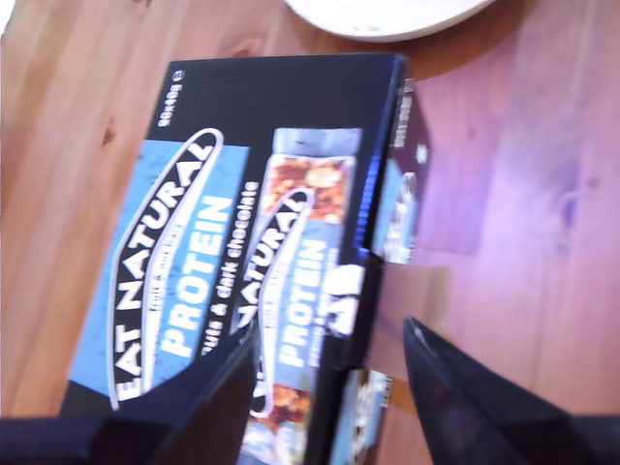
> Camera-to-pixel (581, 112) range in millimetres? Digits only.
253
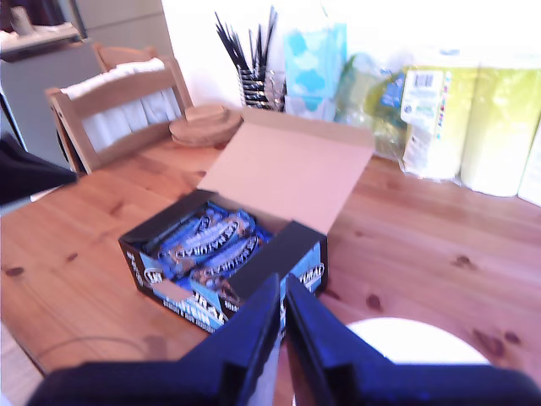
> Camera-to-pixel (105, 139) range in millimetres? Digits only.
932
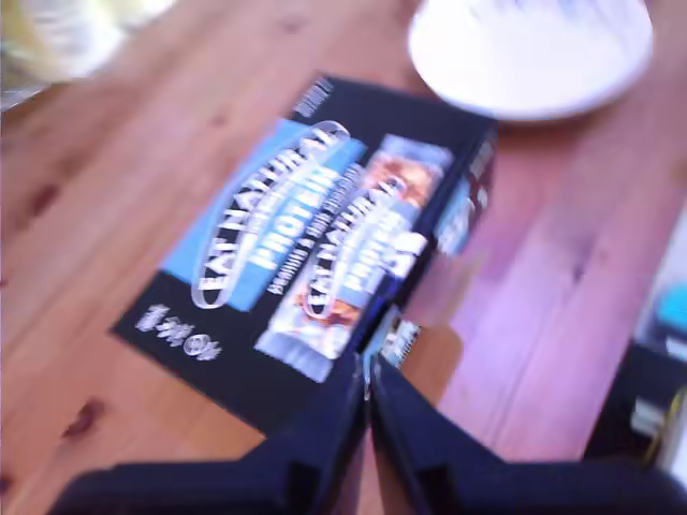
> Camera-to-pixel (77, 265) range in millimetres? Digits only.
452
